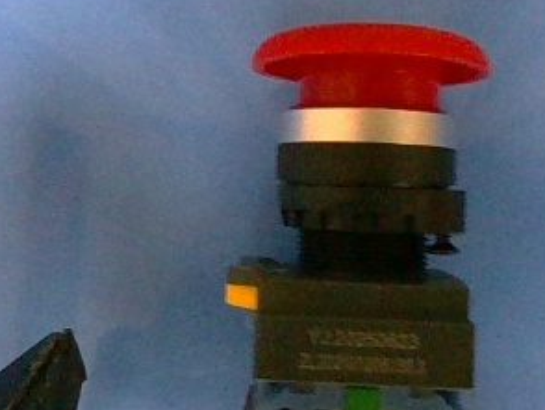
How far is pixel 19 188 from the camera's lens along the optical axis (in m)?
0.135

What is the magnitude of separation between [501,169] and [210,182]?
5.2 cm

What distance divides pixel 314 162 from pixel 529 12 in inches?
2.33

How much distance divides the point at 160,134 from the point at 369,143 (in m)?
0.048

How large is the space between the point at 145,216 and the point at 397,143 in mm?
53

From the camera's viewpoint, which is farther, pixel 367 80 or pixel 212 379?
pixel 212 379

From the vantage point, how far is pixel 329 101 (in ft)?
0.336

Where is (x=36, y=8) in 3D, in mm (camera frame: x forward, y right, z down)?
(137, -44, -36)

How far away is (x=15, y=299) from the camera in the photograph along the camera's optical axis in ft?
0.439

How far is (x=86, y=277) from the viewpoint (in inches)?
5.24

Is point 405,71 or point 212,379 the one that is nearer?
point 405,71

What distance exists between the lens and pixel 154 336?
13.1 centimetres

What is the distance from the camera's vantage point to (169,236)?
13.3cm

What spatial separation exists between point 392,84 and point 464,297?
3.0cm

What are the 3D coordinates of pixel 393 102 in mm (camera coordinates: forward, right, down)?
(100, 17, -14)

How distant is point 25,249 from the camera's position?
0.440 ft

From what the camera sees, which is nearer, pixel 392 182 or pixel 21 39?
pixel 392 182

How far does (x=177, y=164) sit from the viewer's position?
0.134 meters

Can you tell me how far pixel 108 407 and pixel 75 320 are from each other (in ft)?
0.053

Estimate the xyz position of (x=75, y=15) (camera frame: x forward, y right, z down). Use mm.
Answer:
(137, -36, -35)

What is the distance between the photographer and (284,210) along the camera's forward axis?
105 mm
